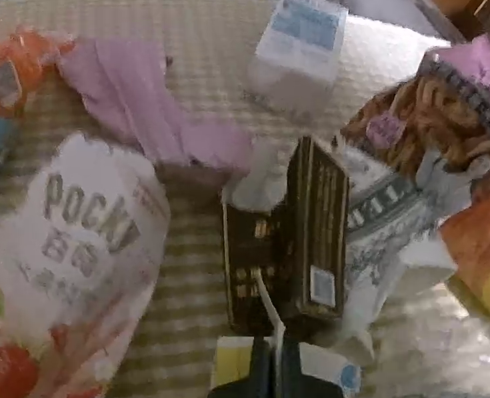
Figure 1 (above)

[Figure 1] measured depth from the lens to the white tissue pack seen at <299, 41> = 245mm.
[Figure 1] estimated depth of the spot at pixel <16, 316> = 111mm.
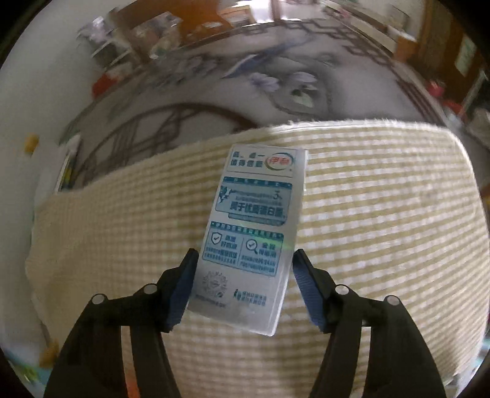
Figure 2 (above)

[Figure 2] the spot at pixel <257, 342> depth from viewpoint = 109mm.
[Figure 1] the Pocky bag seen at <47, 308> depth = 117mm.
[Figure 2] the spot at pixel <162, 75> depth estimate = 260mm.
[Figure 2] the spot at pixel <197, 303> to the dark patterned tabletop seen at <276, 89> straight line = 213mm.
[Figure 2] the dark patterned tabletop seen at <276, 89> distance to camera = 179mm.
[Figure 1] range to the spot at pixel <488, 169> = 167mm.
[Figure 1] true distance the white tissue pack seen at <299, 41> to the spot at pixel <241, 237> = 137mm.
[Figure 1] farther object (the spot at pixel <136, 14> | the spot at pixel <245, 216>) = The spot at pixel <136, 14>.
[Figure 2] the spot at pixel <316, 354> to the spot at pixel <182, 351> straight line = 107mm.
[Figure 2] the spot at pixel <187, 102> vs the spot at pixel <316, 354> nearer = The spot at pixel <316, 354>.
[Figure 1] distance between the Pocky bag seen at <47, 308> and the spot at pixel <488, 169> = 190mm.
